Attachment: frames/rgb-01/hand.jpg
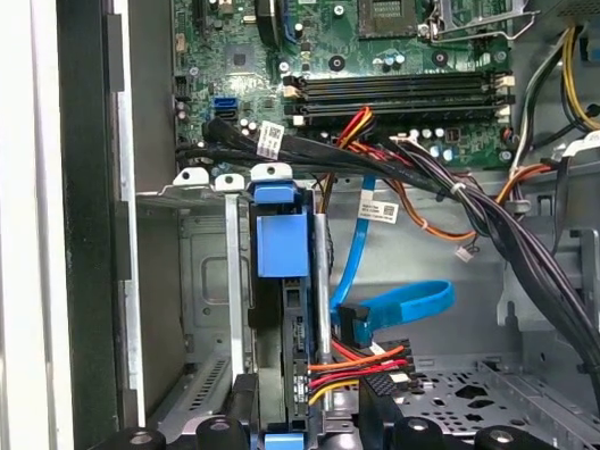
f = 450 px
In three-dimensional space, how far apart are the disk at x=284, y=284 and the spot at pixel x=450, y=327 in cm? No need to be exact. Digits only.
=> 20
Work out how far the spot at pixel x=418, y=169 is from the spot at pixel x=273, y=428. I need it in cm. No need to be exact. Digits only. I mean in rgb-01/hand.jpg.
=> 17
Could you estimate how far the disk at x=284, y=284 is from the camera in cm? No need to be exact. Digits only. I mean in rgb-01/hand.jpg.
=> 19
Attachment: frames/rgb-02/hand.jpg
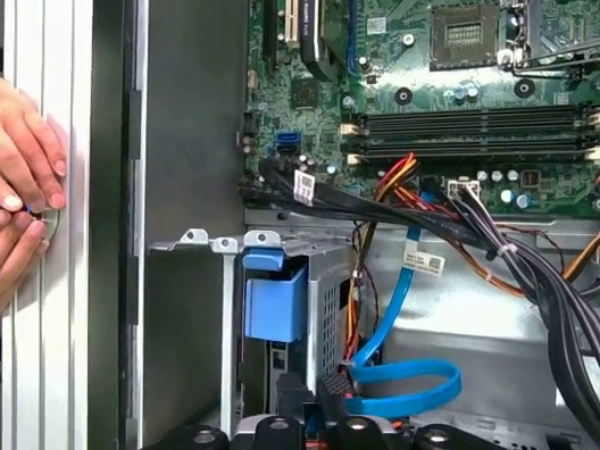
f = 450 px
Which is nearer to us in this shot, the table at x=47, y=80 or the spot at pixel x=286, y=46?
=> spot at pixel x=286, y=46
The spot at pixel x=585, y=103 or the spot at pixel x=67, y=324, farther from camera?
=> spot at pixel x=67, y=324
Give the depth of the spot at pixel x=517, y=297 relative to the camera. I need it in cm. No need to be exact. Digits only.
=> 31
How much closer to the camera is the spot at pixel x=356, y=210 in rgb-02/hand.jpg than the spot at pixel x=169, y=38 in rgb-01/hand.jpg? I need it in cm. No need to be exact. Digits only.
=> 6
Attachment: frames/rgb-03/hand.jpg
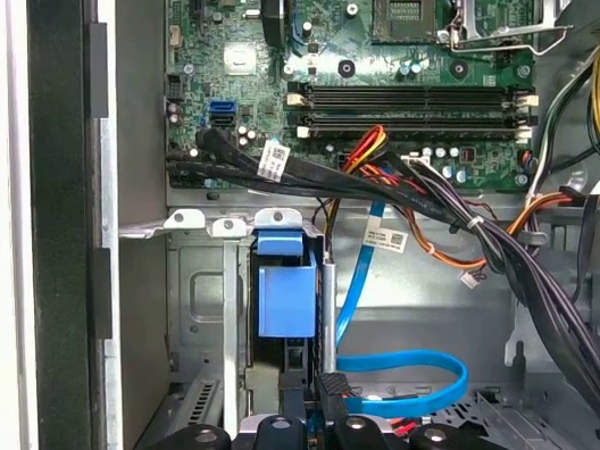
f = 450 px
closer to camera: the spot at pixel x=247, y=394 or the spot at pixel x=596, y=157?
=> spot at pixel x=247, y=394
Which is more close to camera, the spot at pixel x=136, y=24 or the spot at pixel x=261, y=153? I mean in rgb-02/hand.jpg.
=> spot at pixel x=136, y=24
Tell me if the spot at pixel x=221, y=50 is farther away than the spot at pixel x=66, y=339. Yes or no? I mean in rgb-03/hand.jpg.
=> Yes
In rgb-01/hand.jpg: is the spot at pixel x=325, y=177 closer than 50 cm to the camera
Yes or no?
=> Yes
